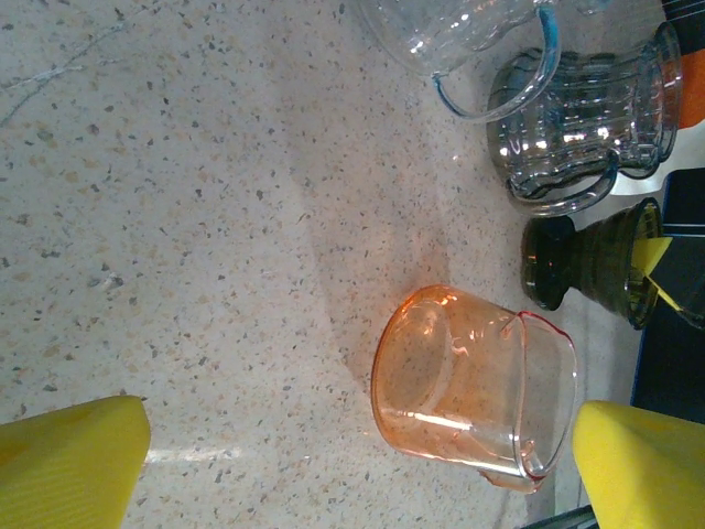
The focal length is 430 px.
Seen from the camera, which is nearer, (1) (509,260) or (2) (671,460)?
(2) (671,460)

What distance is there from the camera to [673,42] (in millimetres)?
347

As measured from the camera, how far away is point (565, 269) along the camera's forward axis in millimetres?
367

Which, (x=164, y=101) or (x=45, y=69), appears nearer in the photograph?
(x=45, y=69)

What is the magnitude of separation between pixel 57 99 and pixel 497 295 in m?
0.307

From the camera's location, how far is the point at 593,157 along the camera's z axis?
0.265 metres

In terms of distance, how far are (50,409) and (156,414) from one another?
3.6 cm

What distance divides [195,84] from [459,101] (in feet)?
0.605

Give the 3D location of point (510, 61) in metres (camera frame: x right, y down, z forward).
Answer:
(0.110, -0.141, 0.295)

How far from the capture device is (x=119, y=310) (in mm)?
153

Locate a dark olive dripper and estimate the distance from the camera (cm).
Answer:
(595, 265), 32.9 cm

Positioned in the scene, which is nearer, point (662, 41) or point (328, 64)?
point (328, 64)

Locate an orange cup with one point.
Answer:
(474,386)

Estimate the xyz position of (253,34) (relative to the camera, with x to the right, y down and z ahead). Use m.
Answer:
(-0.042, -0.097, 0.180)

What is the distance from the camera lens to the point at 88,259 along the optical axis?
14.5cm

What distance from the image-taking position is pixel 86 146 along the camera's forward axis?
14.2 centimetres

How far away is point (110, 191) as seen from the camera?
0.148 m

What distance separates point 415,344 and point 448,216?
0.293 ft

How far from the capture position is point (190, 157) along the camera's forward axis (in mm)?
166
